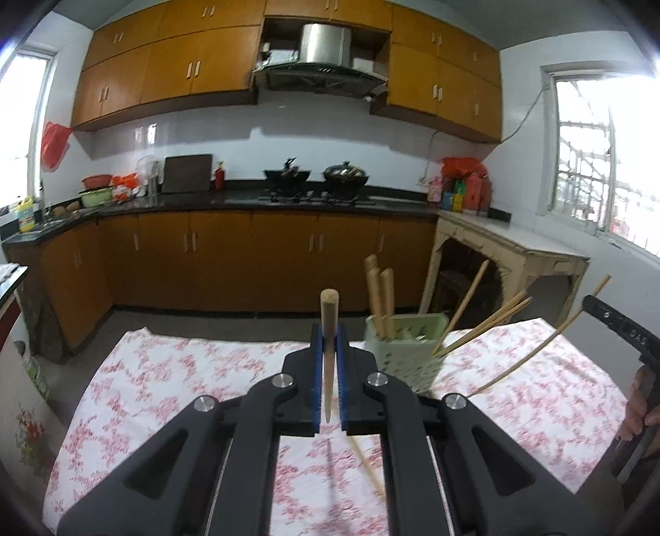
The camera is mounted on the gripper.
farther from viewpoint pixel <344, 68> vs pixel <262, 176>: pixel <262, 176>
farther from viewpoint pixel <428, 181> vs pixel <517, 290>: pixel <428, 181>
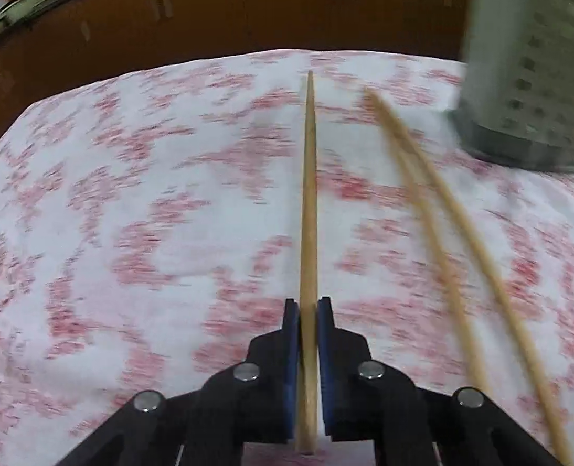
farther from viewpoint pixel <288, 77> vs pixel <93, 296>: pixel <288, 77>
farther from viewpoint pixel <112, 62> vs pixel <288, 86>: pixel <112, 62>
